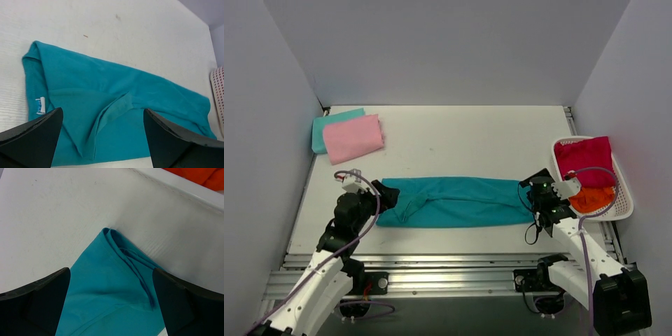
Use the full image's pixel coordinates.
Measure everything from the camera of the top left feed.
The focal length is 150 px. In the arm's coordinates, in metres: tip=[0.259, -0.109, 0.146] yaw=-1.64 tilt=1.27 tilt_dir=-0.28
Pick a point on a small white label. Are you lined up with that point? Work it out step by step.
Small white label: pixel (40, 105)
Going straight down, the gripper lands at: (61, 123)
Gap right in the image ≈ -0.040 m
Gap up in the image ≈ 0.023 m
Image right, in the arm's axes = (cos(yaw), sin(yaw)) = (cos(-1.64), sin(-1.64)) = (-0.069, -0.998)
Image up, in the arm's axes = (-sin(yaw), cos(yaw)) = (0.998, -0.069)
Move = gap right × image right + gap up × image up = -0.040 × (-0.069, -0.998) + 0.023 × (0.998, -0.069) = (0.026, 0.038) m
New position = tip + move = (0.259, -0.109) + (0.026, 0.038) = (0.285, -0.071) m
Distance to move = √(0.026² + 0.038²) = 0.046 m
Lined up (within 0.02 m)? 0.046 ≥ 0.02, so no
